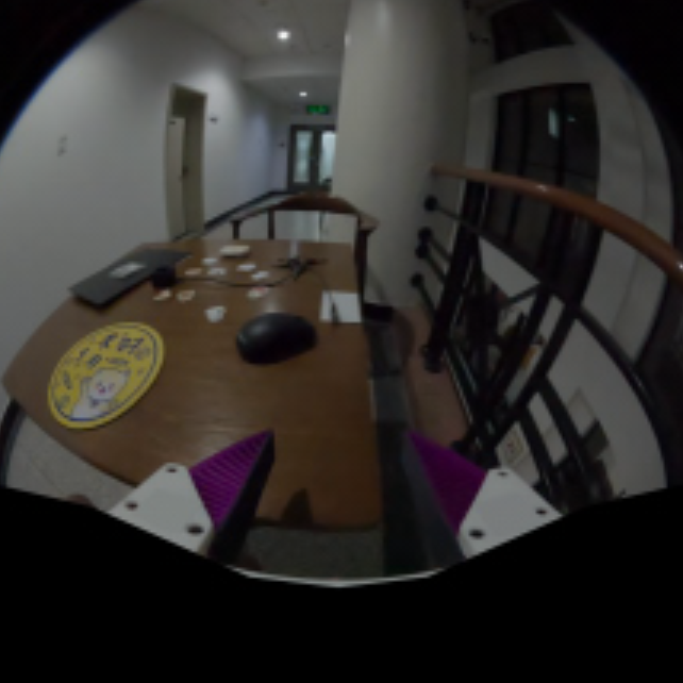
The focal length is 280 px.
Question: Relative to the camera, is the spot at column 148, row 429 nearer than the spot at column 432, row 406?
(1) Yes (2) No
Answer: 1

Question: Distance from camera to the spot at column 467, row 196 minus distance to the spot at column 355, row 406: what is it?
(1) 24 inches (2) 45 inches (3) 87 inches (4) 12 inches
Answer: 1

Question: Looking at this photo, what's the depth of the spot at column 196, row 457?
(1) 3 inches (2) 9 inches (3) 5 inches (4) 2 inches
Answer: 2

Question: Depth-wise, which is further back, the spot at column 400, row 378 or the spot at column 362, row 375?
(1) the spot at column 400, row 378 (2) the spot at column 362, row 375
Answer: 1

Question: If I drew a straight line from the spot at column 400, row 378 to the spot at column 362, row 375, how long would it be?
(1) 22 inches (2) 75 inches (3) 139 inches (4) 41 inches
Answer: 4

